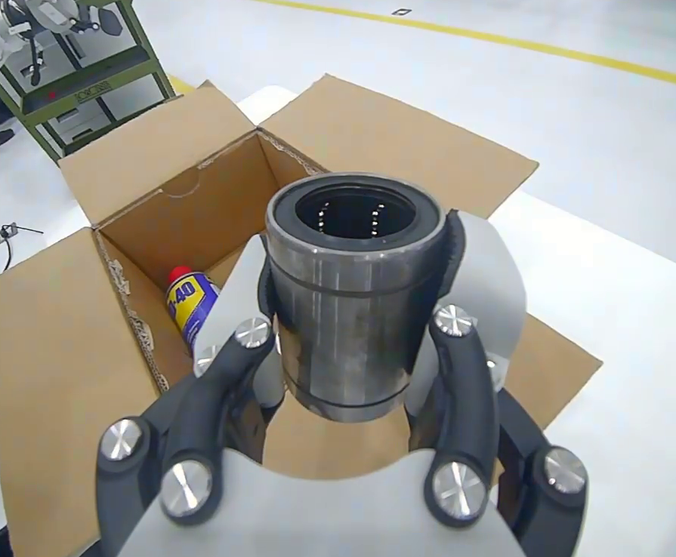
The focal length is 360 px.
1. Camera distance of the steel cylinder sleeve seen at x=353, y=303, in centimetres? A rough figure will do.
9 cm
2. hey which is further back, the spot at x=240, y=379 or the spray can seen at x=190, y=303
the spray can seen at x=190, y=303
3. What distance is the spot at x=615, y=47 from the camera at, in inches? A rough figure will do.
71 in
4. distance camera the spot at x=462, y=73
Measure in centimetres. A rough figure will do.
193 cm
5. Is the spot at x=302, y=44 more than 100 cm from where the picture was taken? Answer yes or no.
yes
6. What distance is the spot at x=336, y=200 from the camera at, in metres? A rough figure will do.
0.12 m
